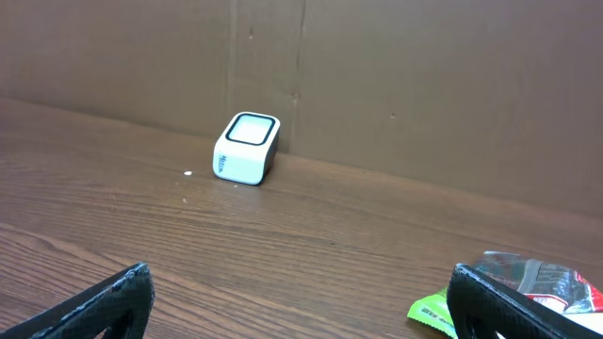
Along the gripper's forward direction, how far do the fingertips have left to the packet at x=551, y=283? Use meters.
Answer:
around 0.14 m
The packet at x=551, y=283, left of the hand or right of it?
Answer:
right
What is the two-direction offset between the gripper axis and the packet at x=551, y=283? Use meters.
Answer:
right 0.24 m / down 0.15 m
